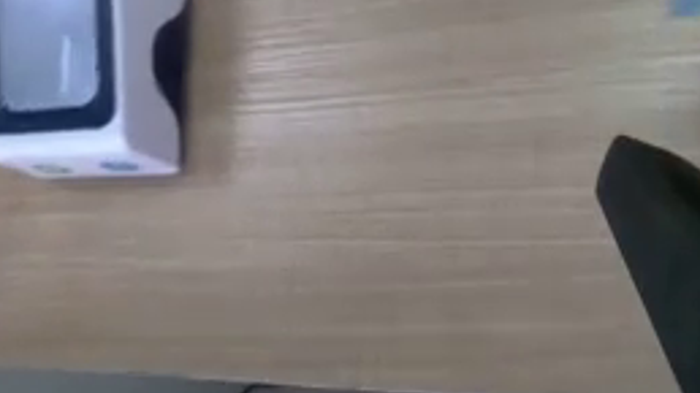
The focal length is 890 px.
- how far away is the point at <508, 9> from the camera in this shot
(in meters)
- I'd estimate 0.391 m.
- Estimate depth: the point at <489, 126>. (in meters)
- The camera is 0.390 m from the point at <489, 126>.
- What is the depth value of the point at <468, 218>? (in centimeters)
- Maybe 38.9 cm.
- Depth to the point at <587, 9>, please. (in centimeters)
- 38.1 cm from the camera.
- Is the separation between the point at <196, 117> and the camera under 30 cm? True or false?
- false
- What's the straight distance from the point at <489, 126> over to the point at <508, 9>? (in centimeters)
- Best guess: 5.0 cm.
